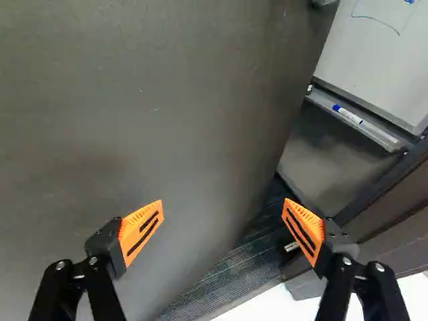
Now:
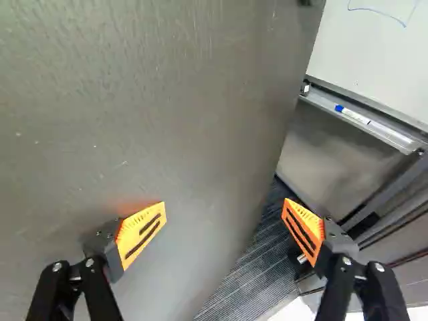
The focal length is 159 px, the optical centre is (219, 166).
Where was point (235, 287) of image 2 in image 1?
[224, 267]
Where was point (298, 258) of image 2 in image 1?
[285, 247]
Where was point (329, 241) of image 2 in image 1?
on the gripper
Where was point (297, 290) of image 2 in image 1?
[281, 276]
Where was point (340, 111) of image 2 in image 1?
[336, 110]
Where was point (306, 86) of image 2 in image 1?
[310, 85]
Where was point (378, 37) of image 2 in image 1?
[375, 44]
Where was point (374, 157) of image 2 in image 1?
[366, 158]
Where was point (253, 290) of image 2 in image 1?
[240, 271]
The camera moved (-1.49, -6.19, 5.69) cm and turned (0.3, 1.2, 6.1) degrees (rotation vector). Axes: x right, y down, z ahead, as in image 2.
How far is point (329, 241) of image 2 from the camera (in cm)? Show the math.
Same point in image 1: it moves with the camera, so can't triangulate
Depth by eye ≈ 11.7 cm
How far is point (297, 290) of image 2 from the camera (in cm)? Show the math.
Same point in image 1: (281, 276)
Lens distortion: small
With the camera's turn undone = (281, 276) rotated by (-0.3, -1.2, -6.1) degrees = (289, 269)
Disparity in y = 269 − 290 = -21 px
Pixels from centre = 269 − 166 = 103 px
Depth = (focal length × move down − pixels from centre × move ahead) / disparity = (159 × (-6.19) − 103 × 5.69) / (-21) = (-984.21 − 586.07) / (-21) = -1570.28 / (-21) = 74.8 cm
